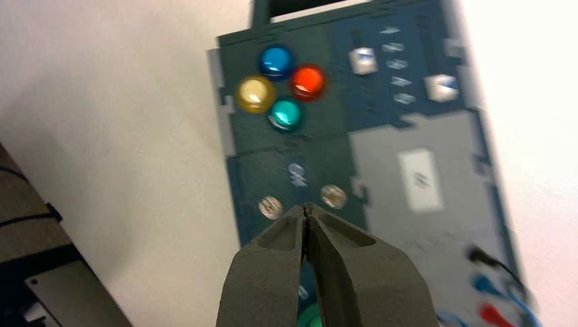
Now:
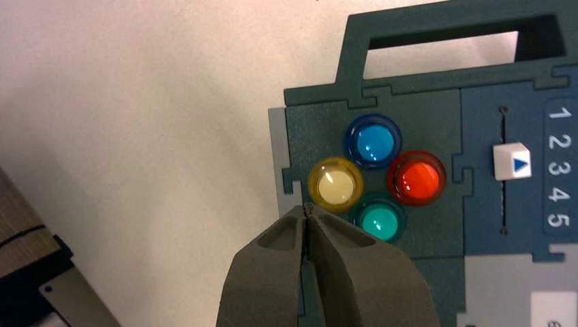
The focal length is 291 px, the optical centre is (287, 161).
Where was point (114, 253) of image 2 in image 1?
[98, 211]
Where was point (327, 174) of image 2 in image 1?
[248, 86]
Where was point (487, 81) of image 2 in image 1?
[341, 17]
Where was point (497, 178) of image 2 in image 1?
[355, 74]
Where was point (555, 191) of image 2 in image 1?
[394, 78]
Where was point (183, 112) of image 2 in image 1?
[157, 88]
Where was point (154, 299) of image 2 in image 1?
[131, 249]
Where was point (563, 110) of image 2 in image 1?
[388, 28]
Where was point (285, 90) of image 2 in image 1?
[218, 37]
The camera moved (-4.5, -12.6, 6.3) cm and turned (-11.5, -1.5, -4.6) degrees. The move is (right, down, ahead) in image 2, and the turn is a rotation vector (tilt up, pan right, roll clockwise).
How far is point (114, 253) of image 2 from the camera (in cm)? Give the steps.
Same point in image 1: (98, 211)
Lens distortion: small
Without the rotation = (98, 211) rotated by (11.5, 1.5, 4.6) degrees = (109, 137)
Disparity in y = 137 - 253 = -116 px
Pixels from centre = 137 - 161 = -24 px
Depth = (focal length · move down - pixels from centre · move ahead) / disparity = (291 · (-12.6) - (-24) · 6.3) / (-116) = (-3666.6 - (-151.2)) / (-116) = -3515.4 / (-116) = 30.3 cm
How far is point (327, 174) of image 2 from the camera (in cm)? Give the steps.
Same point in image 1: (248, 86)
Lens distortion: small
Without the rotation = (248, 86) rotated by (11.5, 1.5, 4.6) degrees = (262, 17)
Disparity in y = 17 - 174 = -157 px
Pixels from centre = 17 - 161 = -144 px
Depth = (focal length · move down - pixels from centre · move ahead) / disparity = (291 · (-12.6) - (-144) · 6.3) / (-157) = (-3666.6 - (-907.2)) / (-157) = -2759.4 / (-157) = 17.6 cm
